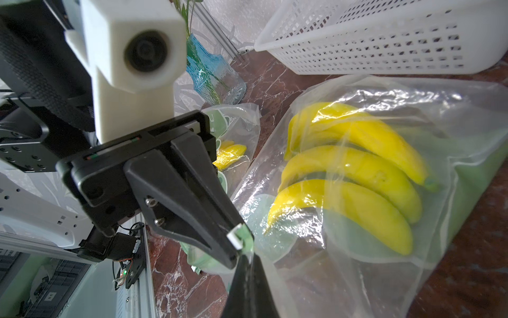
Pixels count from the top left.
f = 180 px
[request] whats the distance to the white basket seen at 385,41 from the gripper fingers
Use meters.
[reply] 0.239
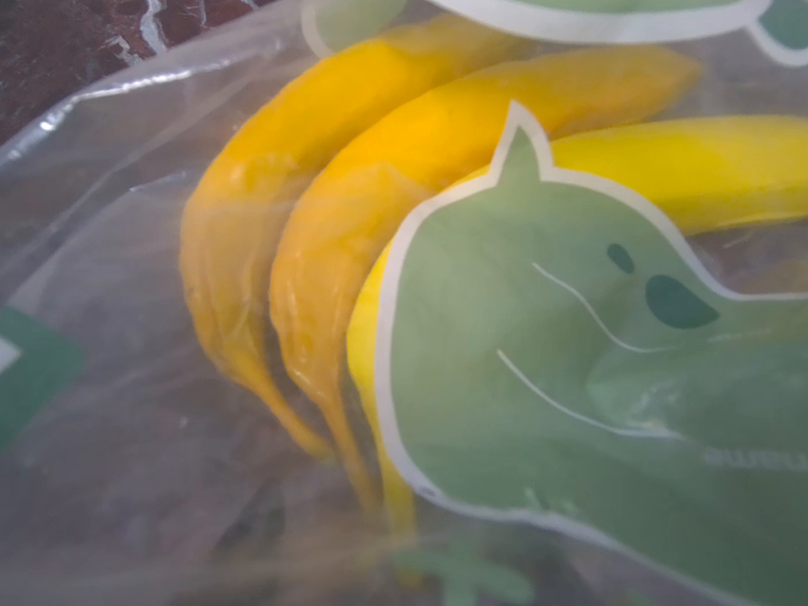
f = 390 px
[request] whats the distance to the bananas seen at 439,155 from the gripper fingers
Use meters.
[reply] 0.093
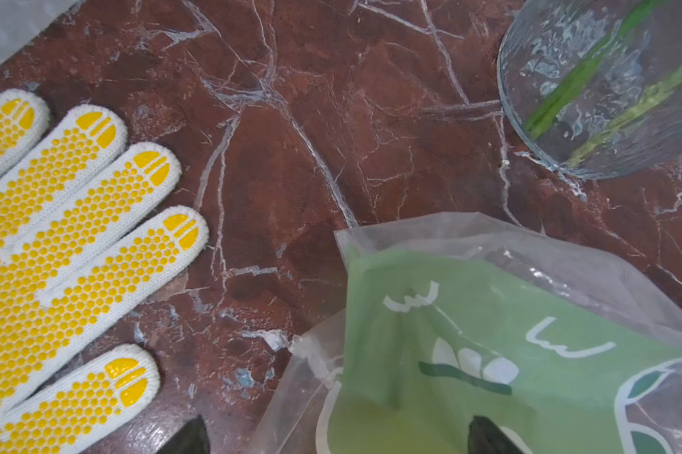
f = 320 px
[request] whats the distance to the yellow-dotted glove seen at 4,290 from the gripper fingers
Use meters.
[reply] 0.169
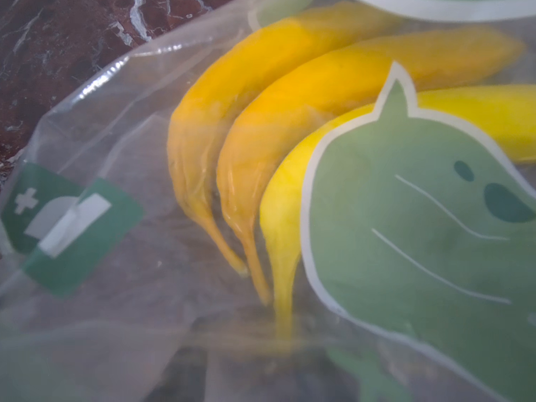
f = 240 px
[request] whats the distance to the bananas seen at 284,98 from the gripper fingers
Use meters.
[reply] 0.093
